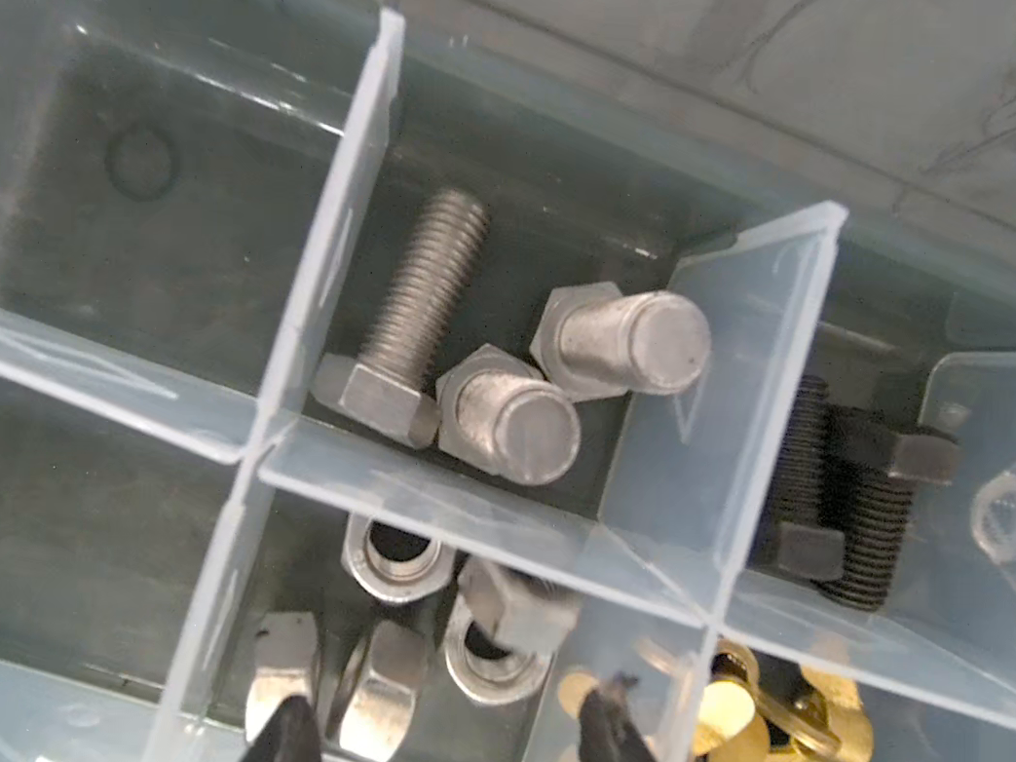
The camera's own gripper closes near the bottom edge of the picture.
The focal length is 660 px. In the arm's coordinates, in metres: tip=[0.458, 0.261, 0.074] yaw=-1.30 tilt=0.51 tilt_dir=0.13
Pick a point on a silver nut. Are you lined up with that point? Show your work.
Silver nut: at (396, 579)
Going straight down, the gripper lands at: (419, 623)
Offset right in the picture: about -0.005 m
Offset up in the picture: about 0.009 m
Picture right, in the arm's axes = (cos(yaw), sin(yaw)) = (cos(-1.30), sin(-1.30)) = (0.267, -0.964)
Picture up, in the arm's axes = (-sin(yaw), cos(yaw)) = (0.964, 0.267)
Move = offset right * picture right + offset up * picture up = -0.005 * (0.267, -0.964) + 0.009 * (0.964, 0.267) = (0.007, 0.007) m
Target = tip + move = (0.458, 0.261) + (0.007, 0.007) = (0.465, 0.268) m
Distance to move = sqrt(0.007^2 + 0.007^2) = 0.010 m
Lined up (within 0.02 m)? 0.010 < 0.02, so yes
